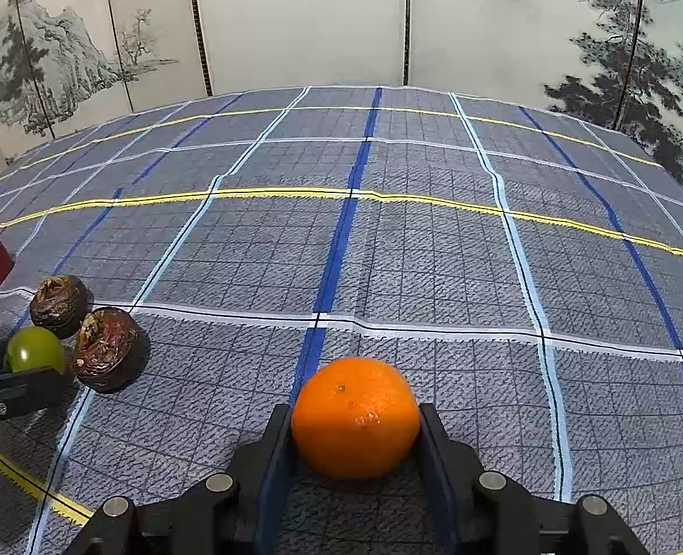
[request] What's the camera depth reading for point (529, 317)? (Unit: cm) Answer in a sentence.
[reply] Along the camera's viewing axis, point (529, 317) is 15.4 centimetres out.
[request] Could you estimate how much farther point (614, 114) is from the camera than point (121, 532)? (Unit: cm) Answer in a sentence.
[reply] How much farther point (614, 114) is than point (121, 532) from the camera: 50.5 centimetres.
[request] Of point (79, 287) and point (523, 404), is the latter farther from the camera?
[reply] no
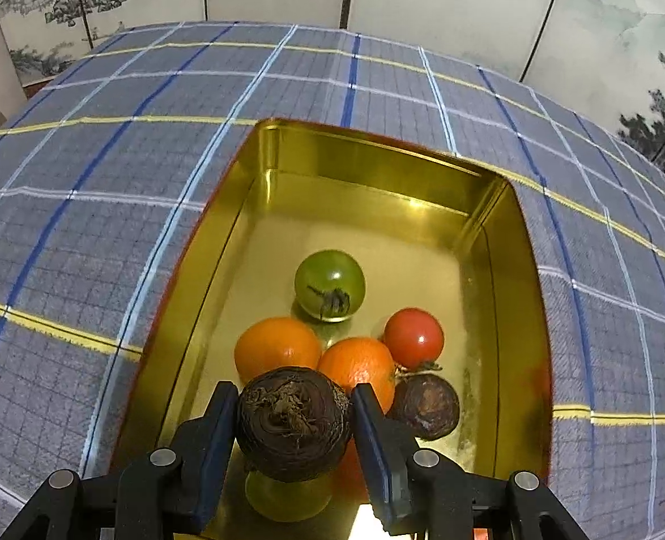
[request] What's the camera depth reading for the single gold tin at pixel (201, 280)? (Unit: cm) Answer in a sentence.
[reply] Along the camera's viewing axis, the single gold tin at pixel (201, 280) is 17.0 centimetres out.
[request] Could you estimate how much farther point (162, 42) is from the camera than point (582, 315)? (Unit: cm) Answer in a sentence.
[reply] How much farther point (162, 42) is than point (582, 315) from the camera: 18.6 centimetres.
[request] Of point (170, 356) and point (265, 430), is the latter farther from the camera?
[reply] no
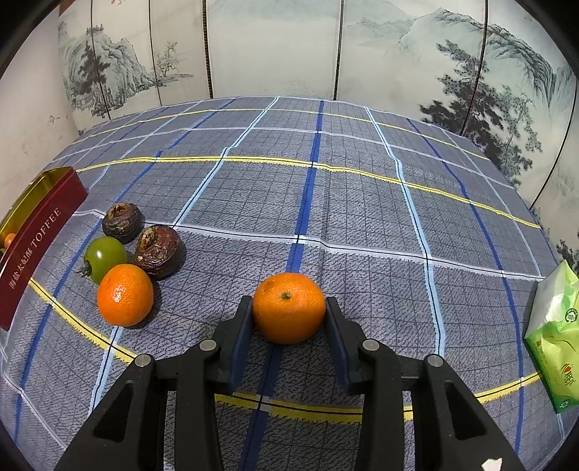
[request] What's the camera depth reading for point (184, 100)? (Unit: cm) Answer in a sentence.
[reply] Along the camera's viewing axis, point (184, 100) is 80.9 centimetres out.
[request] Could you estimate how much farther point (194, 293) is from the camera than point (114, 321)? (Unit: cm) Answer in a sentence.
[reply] How much farther point (194, 293) is than point (114, 321) from the camera: 3.7 centimetres.
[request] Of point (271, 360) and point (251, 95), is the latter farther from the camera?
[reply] yes
